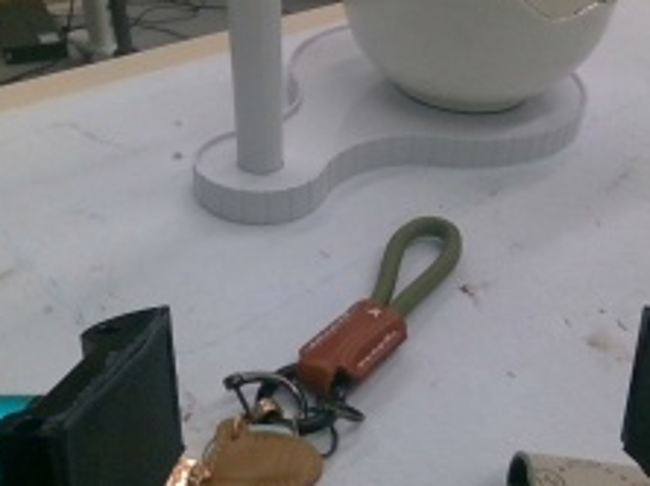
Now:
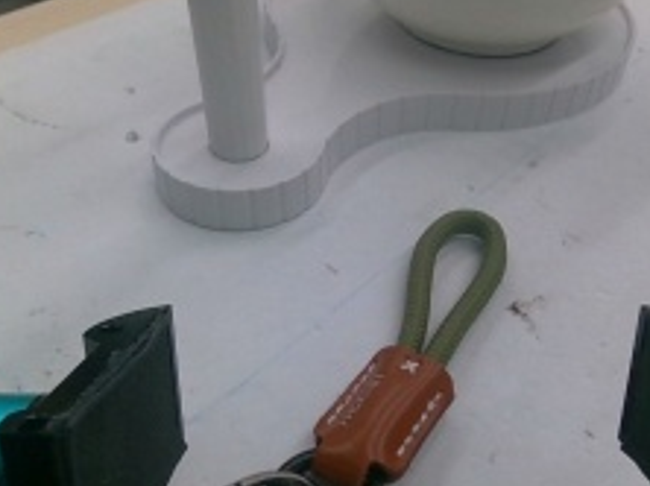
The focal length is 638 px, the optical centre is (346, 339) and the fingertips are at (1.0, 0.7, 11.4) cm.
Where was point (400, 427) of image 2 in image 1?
[363, 350]
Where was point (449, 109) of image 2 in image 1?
[429, 148]
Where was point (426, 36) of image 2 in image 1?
[417, 96]
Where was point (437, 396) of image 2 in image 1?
[393, 333]
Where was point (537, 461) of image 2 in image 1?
[468, 388]
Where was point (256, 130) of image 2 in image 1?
[274, 152]
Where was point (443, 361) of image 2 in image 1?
[402, 313]
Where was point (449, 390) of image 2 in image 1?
[403, 331]
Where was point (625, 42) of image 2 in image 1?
[578, 106]
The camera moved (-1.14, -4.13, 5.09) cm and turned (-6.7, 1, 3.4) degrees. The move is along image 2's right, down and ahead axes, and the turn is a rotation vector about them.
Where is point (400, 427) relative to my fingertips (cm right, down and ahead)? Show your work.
Match in image 1: (363, 350)
Lens distortion: small
Corrected for the turn = (363, 350) rotated by (6.7, -1, -3.4) degrees = (350, 275)
Parallax in y = 275 - 427 = -152 px
Pixels from centre = 275 - 339 = -64 px
Depth = (focal length * move down - pixels from centre * move ahead) / parallax = (638 * (-4.13) - (-64) * 5.09) / (-152) = (-2634.94 - (-325.76)) / (-152) = -2309.18 / (-152) = 15.2 cm
Right of the camera = (x - centre x) * depth / focal length = (400 - 346) * 15.2 / 638 = 1.3 cm
Down from the camera = (y - centre y) * depth / focal length = (427 - 339) * 15.2 / 638 = 2.1 cm
Offset = (right, down, depth) - fingertips = (1.3, 2.1, 15.2) - (1.0, 0.7, 11.4) = (0.3, 1.4, 3.8) cm
Would the fingertips close on that exact spot? no
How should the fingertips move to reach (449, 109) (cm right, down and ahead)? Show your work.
Match in image 1: (429, 148)
Lens distortion: small
Corrected for the turn = (429, 148) rotated by (6.7, -1, -3.4) degrees = (407, 59)
Parallax in y = 59 - 109 = -50 px
Pixels from centre = 59 - 339 = -280 px
Depth = (focal length * move down - pixels from centre * move ahead) / parallax = (638 * (-4.13) - (-280) * 5.09) / (-50) = (-2634.94 - (-1425.2)) / (-50) = -1209.74 / (-50) = 24.2 cm
Right of the camera = (x - centre x) * depth / focal length = (449 - 346) * 24.2 / 638 = 3.9 cm
Down from the camera = (y - centre y) * depth / focal length = (109 - 339) * 24.2 / 638 = -8.7 cm
Offset = (right, down, depth) - fingertips = (3.9, -8.7, 24.2) - (1.0, 0.7, 11.4) = (2.9, -9.4, 12.8) cm
Would the fingertips close on that exact spot? no
